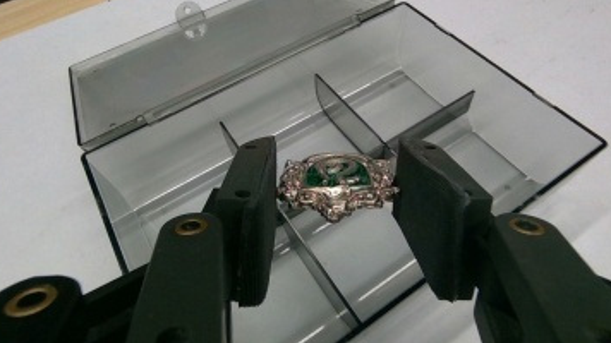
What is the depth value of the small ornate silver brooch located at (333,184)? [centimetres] It's about 9.2 centimetres away.
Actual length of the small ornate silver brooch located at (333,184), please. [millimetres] 30 millimetres end to end.
